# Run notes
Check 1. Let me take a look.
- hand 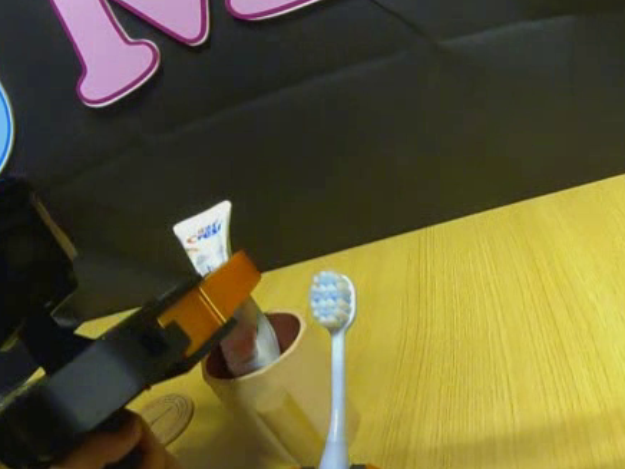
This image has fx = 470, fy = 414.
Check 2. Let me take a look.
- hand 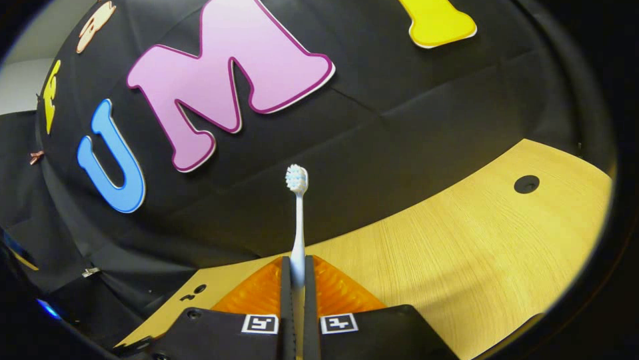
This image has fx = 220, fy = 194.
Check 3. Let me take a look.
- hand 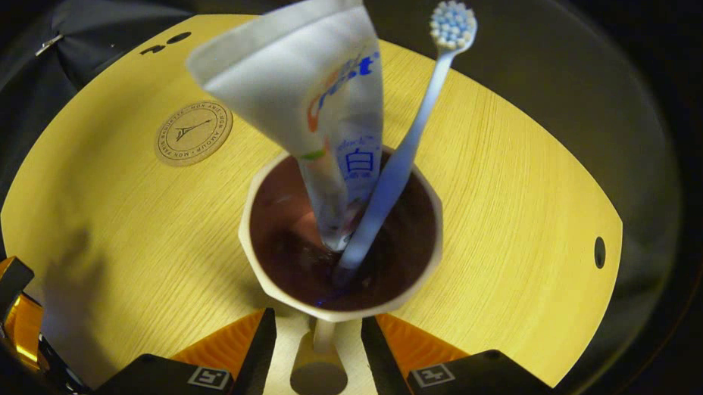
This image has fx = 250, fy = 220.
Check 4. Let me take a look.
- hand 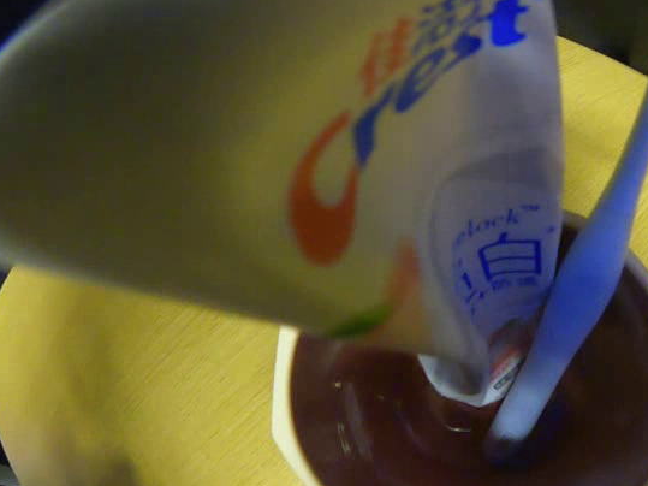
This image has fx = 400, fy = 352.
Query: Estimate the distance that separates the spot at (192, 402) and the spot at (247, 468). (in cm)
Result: About 5.5 cm.
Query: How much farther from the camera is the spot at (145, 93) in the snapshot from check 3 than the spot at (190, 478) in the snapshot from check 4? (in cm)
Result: 4.3 cm.
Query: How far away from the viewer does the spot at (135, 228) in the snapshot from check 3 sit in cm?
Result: About 15.4 cm.
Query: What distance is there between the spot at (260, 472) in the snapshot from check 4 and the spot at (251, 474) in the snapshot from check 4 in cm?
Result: About 0.6 cm.
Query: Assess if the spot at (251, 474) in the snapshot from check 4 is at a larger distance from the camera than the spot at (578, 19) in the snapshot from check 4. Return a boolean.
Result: False
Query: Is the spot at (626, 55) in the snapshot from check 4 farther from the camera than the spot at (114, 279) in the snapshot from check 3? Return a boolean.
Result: True
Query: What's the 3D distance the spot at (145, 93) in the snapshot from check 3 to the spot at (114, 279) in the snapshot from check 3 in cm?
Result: About 29.0 cm.
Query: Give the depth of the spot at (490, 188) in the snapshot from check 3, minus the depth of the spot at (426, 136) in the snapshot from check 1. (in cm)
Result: -26.7 cm.
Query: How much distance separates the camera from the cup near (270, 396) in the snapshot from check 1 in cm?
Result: About 22.0 cm.
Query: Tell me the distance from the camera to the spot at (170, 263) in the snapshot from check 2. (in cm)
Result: About 56.2 cm.
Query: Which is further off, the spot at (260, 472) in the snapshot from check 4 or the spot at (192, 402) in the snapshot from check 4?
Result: The spot at (192, 402) in the snapshot from check 4.
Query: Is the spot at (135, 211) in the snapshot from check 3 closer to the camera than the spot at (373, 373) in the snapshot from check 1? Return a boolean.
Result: True
